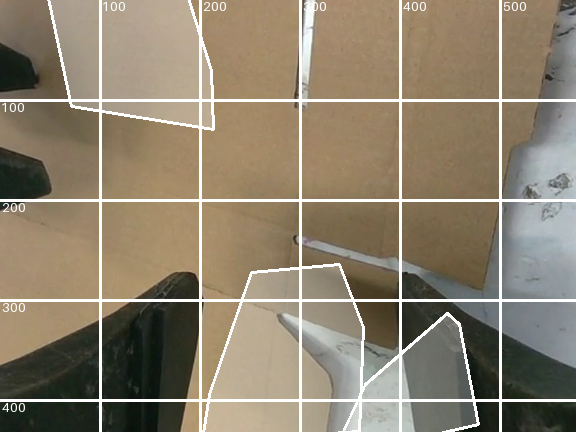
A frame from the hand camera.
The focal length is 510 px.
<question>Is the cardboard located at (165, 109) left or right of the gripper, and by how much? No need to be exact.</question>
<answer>5cm to the left.</answer>
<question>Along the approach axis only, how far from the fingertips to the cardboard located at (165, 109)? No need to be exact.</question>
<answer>7cm.</answer>
